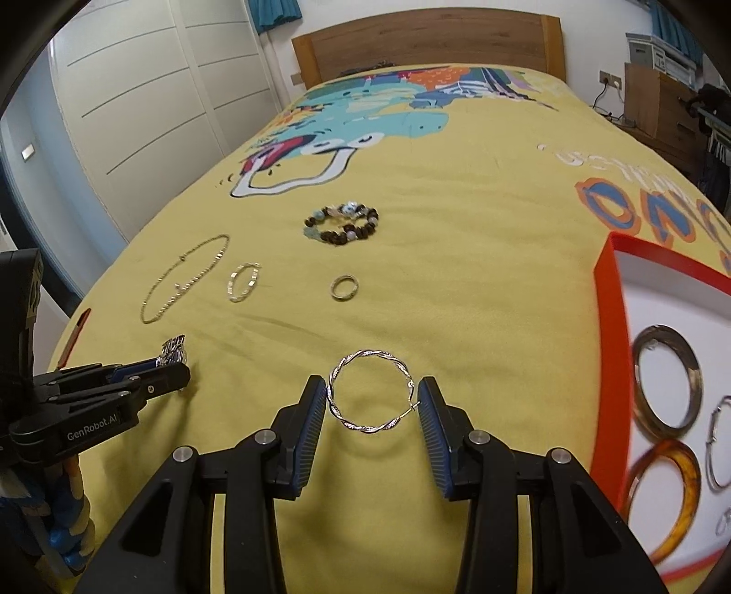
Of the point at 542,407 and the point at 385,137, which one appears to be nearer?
the point at 542,407

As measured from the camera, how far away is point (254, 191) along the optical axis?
0.39 metres

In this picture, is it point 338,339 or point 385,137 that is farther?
point 385,137

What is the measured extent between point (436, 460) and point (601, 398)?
108 mm

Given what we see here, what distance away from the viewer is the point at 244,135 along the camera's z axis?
1.26m

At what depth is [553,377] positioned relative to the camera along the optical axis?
12.5 centimetres

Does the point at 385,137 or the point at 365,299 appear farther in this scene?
the point at 385,137

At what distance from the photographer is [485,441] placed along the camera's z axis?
0.07 metres

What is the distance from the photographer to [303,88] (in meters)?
1.40

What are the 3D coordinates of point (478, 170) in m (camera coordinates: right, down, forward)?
(0.118, -0.157, 0.269)

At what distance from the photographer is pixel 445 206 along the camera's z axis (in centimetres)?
23.5

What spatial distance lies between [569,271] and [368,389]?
15.8 cm

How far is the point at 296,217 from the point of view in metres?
0.29

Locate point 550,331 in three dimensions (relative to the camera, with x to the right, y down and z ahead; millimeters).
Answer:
(105, 12, 141)

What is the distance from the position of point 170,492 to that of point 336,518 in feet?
0.29

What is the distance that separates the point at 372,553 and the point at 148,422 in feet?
0.67

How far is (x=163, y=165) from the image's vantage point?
84.2 centimetres
